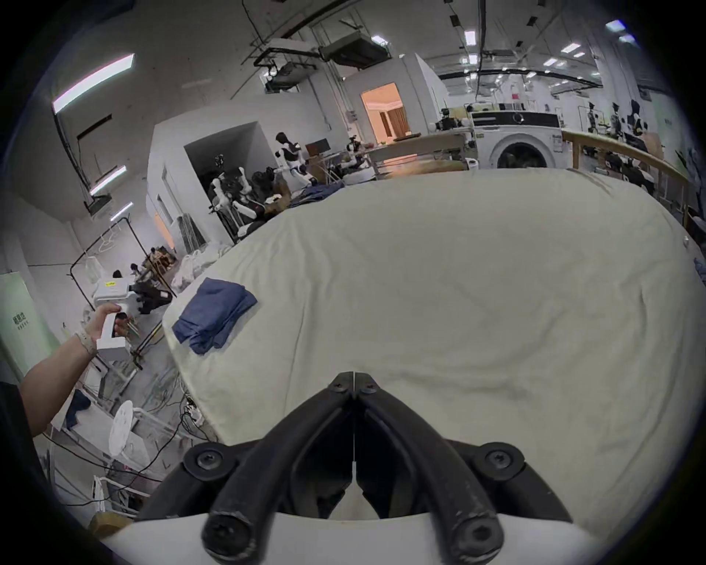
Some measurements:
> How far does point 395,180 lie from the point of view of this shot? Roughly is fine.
94 centimeters
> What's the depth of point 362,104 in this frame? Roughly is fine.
476 centimeters
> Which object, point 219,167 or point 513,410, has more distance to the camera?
Point 219,167
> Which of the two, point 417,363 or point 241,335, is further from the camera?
Point 241,335
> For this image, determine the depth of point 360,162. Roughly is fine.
353 centimeters
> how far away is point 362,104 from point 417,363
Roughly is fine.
708 centimeters
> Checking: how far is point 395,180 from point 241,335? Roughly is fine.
94 centimeters
